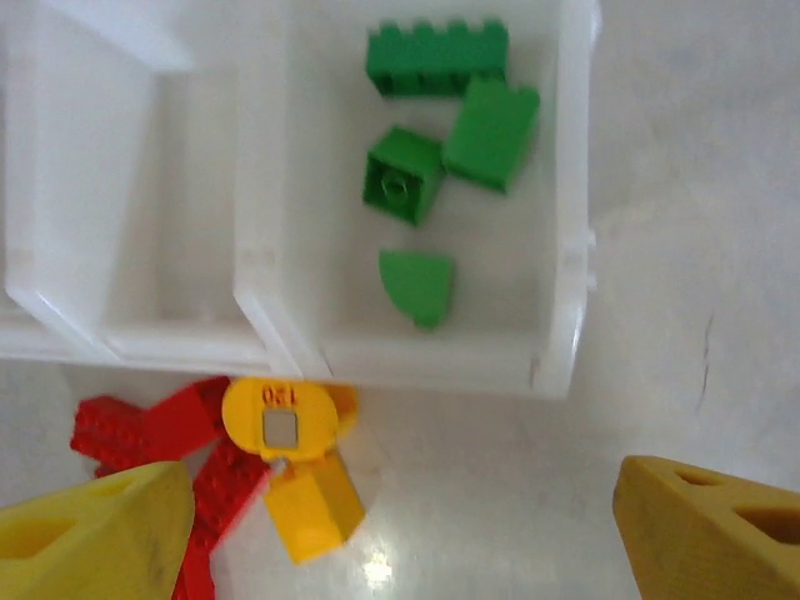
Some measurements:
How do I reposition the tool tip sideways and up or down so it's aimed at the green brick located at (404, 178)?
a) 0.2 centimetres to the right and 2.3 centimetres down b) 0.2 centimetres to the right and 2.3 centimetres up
b

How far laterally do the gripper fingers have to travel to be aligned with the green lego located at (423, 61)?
1.1 centimetres to the right

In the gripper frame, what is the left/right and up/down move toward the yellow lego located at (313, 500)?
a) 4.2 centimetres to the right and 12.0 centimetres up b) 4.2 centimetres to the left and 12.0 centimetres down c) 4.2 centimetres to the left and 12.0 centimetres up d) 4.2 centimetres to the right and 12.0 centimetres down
b

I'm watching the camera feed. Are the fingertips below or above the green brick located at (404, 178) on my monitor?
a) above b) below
b

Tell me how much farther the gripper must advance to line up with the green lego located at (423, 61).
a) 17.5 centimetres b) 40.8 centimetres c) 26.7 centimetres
a

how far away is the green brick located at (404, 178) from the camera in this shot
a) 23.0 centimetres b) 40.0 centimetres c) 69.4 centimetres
a

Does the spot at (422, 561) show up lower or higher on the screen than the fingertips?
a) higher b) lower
b

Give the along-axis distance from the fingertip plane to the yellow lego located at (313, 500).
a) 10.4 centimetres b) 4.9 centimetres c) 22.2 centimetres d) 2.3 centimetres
a

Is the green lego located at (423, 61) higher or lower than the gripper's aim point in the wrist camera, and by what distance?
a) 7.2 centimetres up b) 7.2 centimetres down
a

